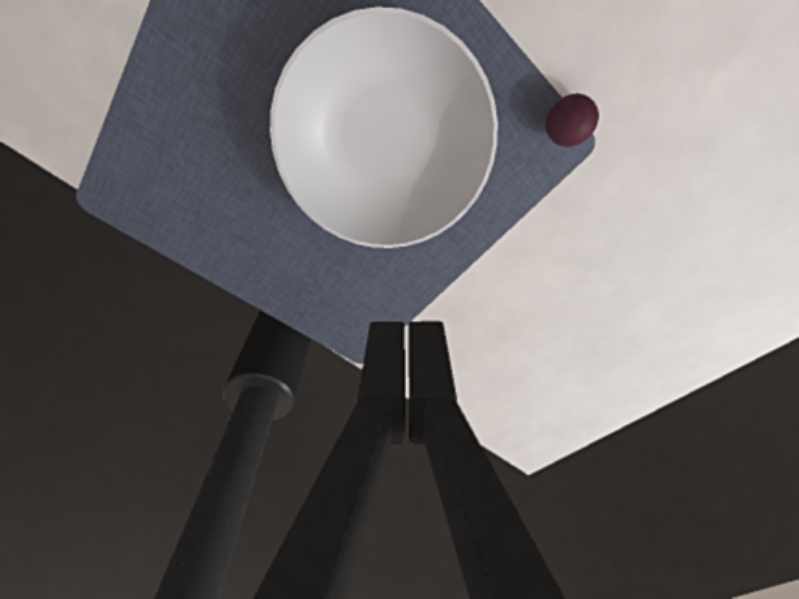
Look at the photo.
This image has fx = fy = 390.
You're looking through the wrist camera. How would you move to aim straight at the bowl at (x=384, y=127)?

left 1.8 centimeters and up 4.8 centimeters

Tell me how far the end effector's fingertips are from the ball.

27.0 centimeters

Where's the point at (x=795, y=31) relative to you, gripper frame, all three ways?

right 30.0 centimeters, up 11.5 centimeters and forward 26.7 centimeters

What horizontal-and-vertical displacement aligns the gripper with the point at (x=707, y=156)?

right 27.4 centimeters and up 2.2 centimeters

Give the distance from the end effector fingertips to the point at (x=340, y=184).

26.9 centimeters

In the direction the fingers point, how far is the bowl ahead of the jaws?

26.3 centimeters

